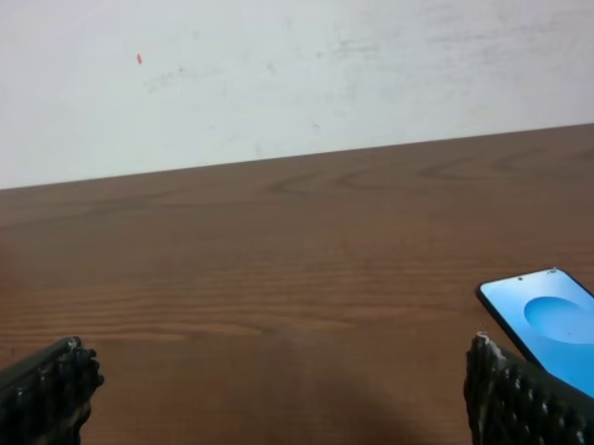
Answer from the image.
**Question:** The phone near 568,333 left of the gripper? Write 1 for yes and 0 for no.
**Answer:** 0

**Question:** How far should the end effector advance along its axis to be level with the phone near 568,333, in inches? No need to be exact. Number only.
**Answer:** 6

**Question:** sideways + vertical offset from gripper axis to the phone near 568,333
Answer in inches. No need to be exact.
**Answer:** right by 8 / down by 5

